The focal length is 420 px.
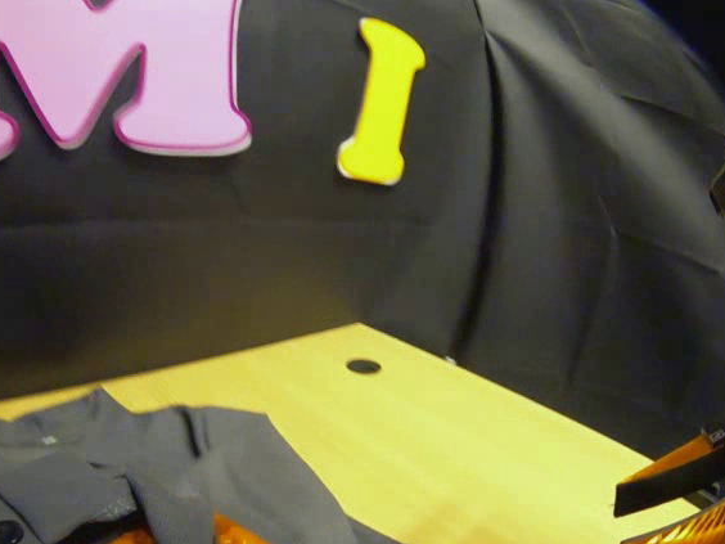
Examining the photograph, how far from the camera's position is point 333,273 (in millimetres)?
594

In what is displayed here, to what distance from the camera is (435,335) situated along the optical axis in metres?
0.794

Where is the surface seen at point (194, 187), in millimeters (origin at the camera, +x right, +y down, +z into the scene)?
(-162, -103, 388)

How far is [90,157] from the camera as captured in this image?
0.312 meters

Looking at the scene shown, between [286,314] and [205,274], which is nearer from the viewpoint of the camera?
[205,274]

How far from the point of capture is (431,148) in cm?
64.2

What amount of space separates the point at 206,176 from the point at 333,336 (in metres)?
0.372

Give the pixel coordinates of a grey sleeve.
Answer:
(171, 509)

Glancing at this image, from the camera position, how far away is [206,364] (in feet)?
1.628

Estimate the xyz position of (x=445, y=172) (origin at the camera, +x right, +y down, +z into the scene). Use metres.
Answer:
(0.154, -0.189, 0.686)

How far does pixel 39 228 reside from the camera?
292 mm

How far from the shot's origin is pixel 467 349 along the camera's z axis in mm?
758

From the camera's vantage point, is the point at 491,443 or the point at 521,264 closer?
the point at 491,443

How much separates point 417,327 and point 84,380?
58.0 centimetres

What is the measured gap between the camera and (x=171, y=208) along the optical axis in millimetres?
380

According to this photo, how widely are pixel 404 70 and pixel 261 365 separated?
52.4cm

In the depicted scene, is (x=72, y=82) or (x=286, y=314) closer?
(x=72, y=82)
